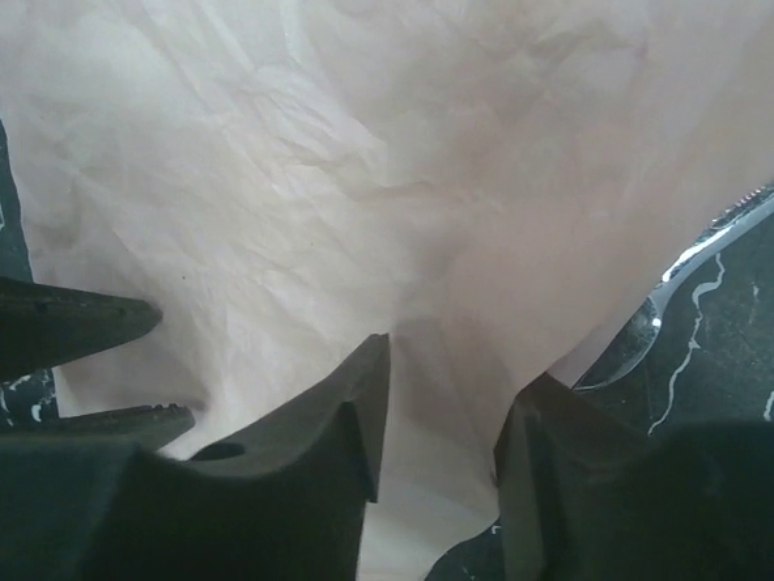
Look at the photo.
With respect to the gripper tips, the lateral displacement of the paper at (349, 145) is 0.022 metres to the left.
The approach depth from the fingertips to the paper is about 0.038 metres.
